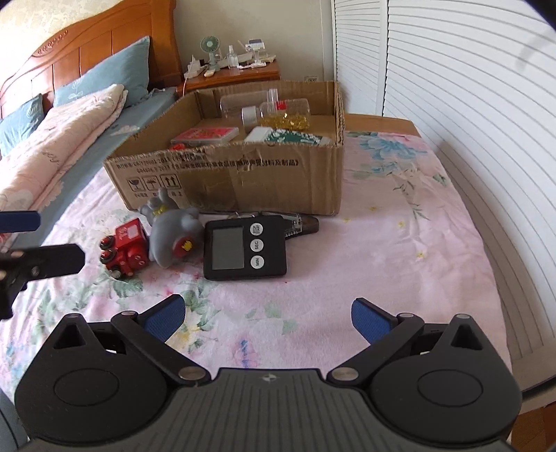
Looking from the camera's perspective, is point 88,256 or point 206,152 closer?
point 206,152

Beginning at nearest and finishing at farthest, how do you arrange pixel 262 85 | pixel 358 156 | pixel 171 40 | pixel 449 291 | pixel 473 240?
1. pixel 449 291
2. pixel 473 240
3. pixel 358 156
4. pixel 262 85
5. pixel 171 40

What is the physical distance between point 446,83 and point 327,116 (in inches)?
10.41

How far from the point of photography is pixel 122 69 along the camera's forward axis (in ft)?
2.917

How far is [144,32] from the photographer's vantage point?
0.907 m

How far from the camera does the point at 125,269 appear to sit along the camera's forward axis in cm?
21.2

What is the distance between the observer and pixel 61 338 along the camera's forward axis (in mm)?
58

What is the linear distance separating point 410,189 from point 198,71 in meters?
1.289

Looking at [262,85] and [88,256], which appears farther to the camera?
[262,85]

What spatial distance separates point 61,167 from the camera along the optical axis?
0.628 metres

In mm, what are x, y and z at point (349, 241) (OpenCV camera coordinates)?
(71, 3, 220)

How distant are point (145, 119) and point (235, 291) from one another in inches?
35.61

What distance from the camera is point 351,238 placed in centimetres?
22.3

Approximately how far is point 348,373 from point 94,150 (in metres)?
0.960

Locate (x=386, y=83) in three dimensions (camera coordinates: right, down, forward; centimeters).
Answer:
(34.7, -45.8, 60.4)

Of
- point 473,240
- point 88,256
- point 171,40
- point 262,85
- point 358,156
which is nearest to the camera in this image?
point 473,240

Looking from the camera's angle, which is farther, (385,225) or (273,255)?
(385,225)

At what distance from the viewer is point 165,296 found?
206 millimetres

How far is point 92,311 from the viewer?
20.1 centimetres

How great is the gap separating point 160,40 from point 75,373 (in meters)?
1.458

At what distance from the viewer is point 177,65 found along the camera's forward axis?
1054 millimetres

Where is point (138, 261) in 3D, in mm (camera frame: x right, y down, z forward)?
(-120, 21, 218)

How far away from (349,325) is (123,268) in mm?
198
